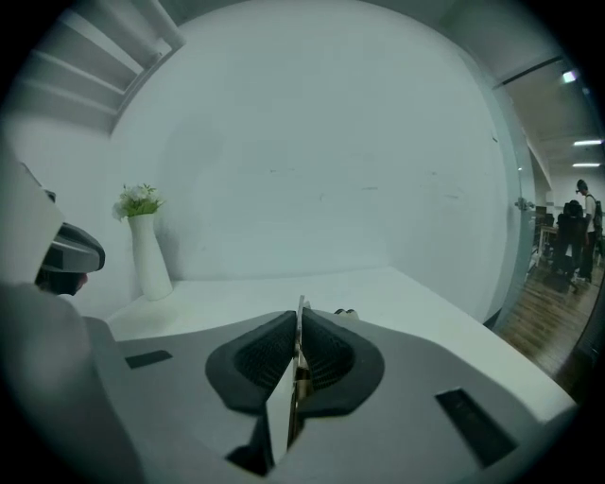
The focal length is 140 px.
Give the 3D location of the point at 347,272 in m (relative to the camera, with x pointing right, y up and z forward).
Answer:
(0.139, -0.097, 0.416)

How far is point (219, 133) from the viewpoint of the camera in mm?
354

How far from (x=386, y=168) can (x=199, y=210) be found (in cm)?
59.8

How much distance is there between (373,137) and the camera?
359mm

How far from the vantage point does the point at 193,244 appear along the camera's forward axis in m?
0.413

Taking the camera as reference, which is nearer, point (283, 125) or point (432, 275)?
point (283, 125)

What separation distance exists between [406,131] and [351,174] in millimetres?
280

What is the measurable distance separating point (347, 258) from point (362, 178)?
24.4cm

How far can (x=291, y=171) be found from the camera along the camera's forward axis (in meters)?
0.380

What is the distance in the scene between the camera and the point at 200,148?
0.360 m

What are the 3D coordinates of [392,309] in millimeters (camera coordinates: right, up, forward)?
(175, -132, 232)

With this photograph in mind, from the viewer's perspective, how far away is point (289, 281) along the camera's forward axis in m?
0.402

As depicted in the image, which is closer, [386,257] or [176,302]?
[176,302]

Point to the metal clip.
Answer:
(300,310)

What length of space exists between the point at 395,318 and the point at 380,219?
11.34 inches

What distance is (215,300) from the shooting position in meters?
0.313

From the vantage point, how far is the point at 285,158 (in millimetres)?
373

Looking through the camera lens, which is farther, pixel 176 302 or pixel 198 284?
pixel 198 284
